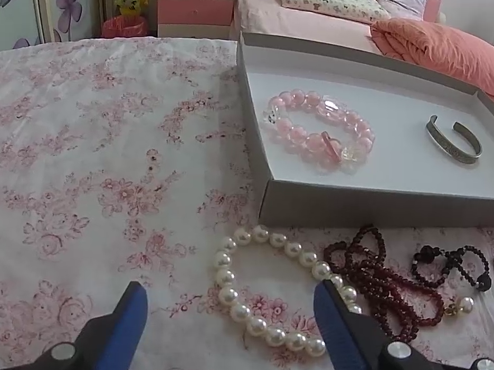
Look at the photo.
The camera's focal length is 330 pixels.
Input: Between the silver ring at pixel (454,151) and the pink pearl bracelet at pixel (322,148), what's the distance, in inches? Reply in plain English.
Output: The pink pearl bracelet at pixel (322,148) lies at a distance from the silver ring at pixel (454,151) of about 5.7 in.
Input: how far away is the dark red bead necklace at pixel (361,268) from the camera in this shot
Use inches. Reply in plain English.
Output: The camera's distance to the dark red bead necklace at pixel (361,268) comes out to 6.3 in.
